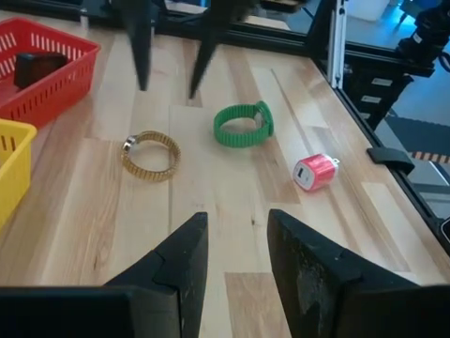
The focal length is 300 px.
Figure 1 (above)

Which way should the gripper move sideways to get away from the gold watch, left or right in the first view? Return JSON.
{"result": "right"}
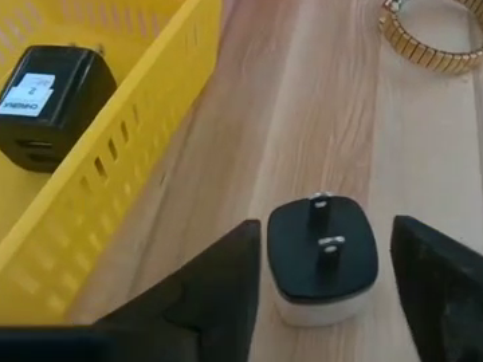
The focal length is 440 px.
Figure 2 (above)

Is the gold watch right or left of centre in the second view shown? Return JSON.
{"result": "right"}
